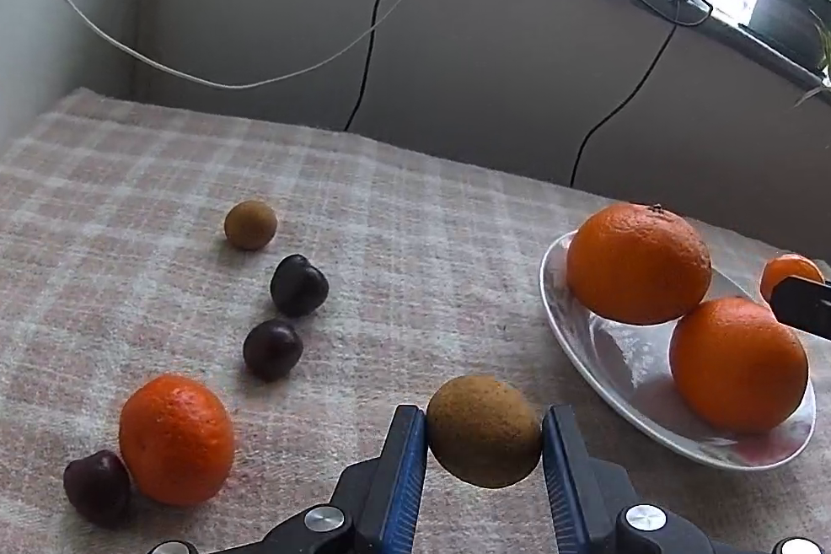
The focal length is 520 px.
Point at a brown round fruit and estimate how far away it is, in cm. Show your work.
Location: (485, 432)
Edges: (483, 374), (483, 488)
Apparent size = 488 − 374 = 114 px
Physical size ≈ 2.6 cm
Depth = focal length × physical size ÷ apparent size = 520 × 2.6 ÷ 114 = 11.9 cm
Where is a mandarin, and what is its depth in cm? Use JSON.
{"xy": [177, 440], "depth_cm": 12.5}
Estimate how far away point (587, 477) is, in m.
0.089
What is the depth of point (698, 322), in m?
0.238
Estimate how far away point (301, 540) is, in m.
0.070
